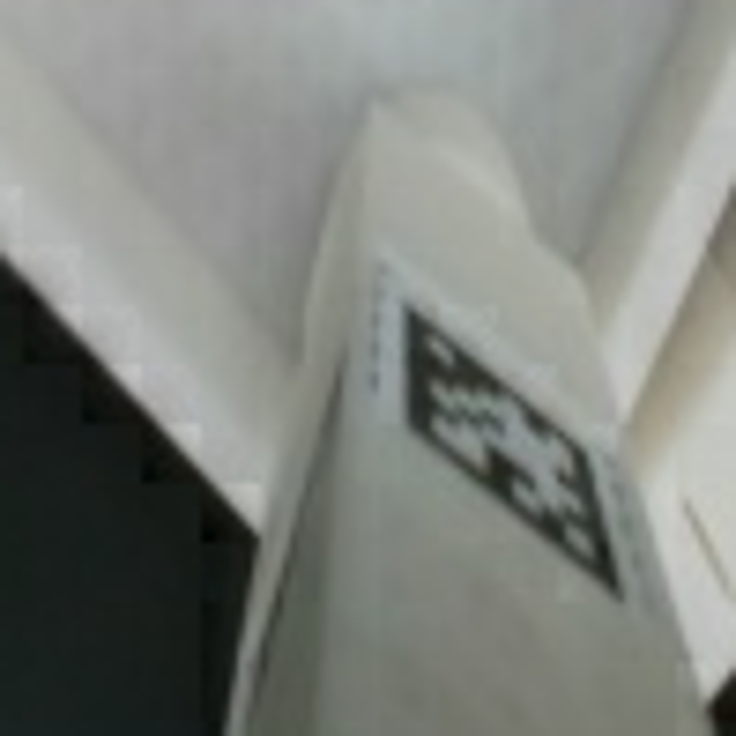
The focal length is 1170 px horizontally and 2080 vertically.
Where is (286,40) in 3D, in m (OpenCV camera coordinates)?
(-0.012, -0.028, 0.180)

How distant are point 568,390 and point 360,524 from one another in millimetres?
49

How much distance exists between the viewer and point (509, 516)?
0.09 meters

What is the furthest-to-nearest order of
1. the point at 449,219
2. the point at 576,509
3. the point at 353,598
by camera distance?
1. the point at 449,219
2. the point at 576,509
3. the point at 353,598

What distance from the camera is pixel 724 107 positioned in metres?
0.15

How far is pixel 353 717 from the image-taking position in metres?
0.07

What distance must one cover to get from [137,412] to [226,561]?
20 mm

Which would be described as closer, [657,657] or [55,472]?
[657,657]

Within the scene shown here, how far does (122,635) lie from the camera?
0.20 m

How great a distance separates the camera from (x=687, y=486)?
0.16 metres

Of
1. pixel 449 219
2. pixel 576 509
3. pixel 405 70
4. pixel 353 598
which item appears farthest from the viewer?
pixel 405 70

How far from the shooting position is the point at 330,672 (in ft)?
0.22

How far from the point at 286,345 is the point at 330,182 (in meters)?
0.02

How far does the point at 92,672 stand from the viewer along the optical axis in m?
0.20

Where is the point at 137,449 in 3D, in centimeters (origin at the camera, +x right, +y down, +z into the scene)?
(-3.7, 0.7, 19.4)

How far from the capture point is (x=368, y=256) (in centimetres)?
11.7

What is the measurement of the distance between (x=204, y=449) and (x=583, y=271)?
60mm

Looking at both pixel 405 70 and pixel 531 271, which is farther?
pixel 405 70

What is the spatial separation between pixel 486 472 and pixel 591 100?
0.09 m

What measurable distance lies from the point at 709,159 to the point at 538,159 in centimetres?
3.4

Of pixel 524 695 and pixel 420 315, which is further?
pixel 420 315

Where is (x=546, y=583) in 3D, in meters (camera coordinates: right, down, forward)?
(0.014, 0.009, 0.089)

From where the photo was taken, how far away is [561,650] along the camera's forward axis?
0.08m
